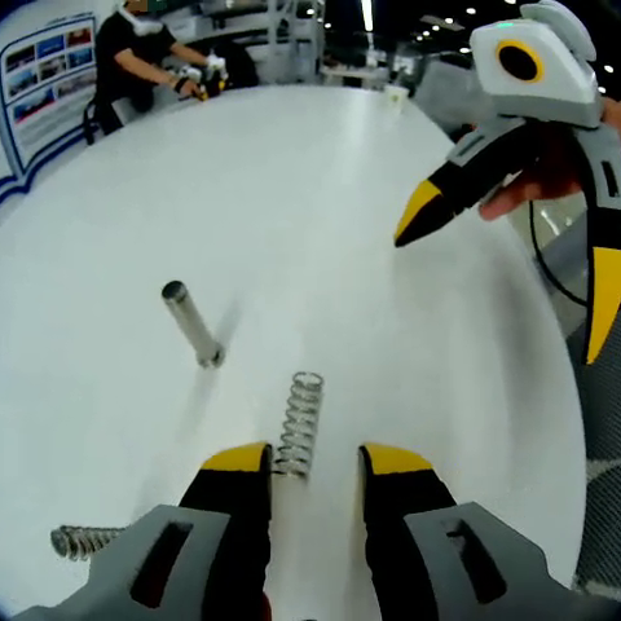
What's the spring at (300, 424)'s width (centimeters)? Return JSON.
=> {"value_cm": 1.7}
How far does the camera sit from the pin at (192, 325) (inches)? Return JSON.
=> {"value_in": 4.6}
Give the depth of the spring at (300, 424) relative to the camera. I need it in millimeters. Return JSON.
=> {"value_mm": 128}
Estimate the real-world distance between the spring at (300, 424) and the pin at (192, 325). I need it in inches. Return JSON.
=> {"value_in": 2.8}
